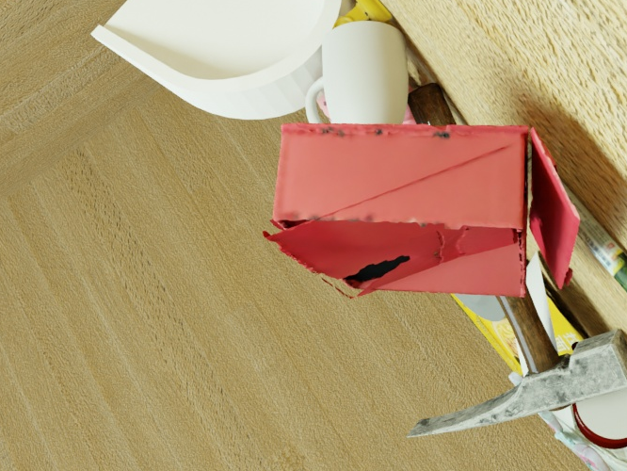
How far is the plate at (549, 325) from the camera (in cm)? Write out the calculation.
Edge pixels: (533, 253), (568, 431)
True span ≈ 17.7 cm
Span in pixels = √((568 - 533)² + (431 - 253)²) = 181 px
Focal length ≈ 860 px
Depth = focal length × true span / span in pixels = 860 × 17.7 / 181 = 84.1 cm
